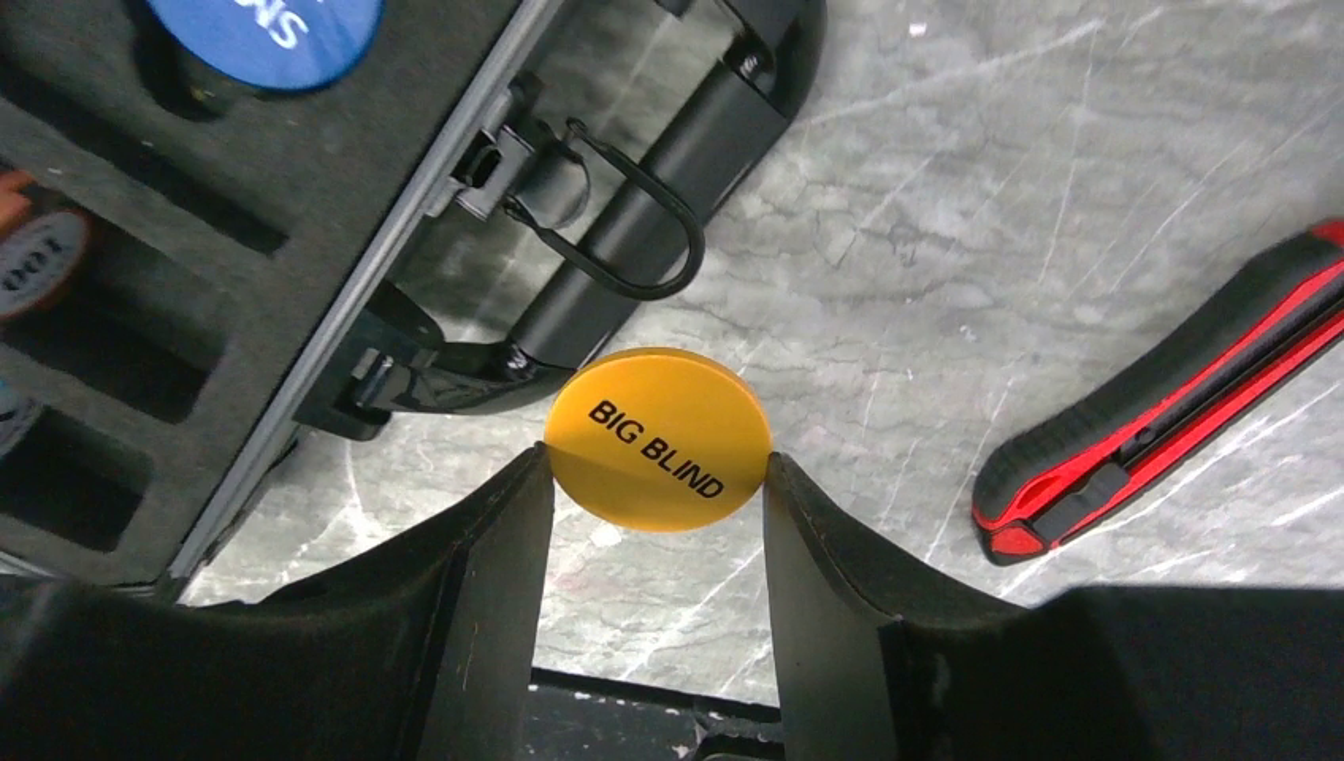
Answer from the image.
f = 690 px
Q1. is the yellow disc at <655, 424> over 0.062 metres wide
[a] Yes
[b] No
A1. b

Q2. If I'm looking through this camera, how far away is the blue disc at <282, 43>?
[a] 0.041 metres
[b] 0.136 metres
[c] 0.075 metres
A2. b

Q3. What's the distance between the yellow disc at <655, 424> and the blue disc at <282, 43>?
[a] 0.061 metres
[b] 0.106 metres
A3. b

